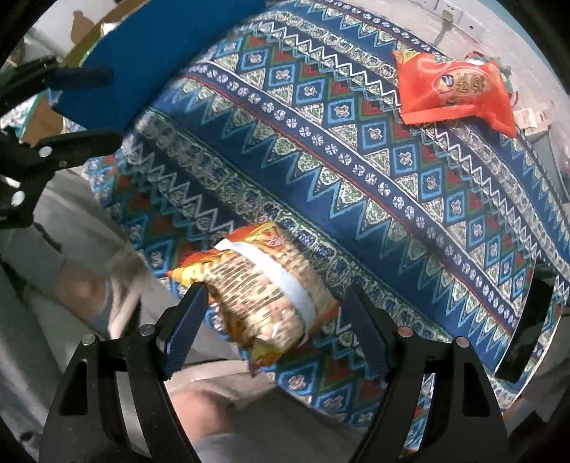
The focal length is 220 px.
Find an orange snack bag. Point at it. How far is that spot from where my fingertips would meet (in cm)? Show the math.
Where the fingertips would meet: at (277, 291), depth: about 12.9 cm
Orange snack bag: at (271, 299), depth: about 10.5 cm
Ahead = object depth - fingertip depth = 10.5 - 12.9 = -2.4 cm
Right of the fingertips: about -0.3 cm
Down from the fingertips: about -0.2 cm
Distance = sqrt(ahead^2 + right^2 + down^2) = sqrt((-2.4)^2 + (-0.3)^2 + (-0.2)^2) = 2.4 cm
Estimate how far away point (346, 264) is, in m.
0.16
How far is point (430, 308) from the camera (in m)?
0.15
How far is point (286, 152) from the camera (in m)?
0.18
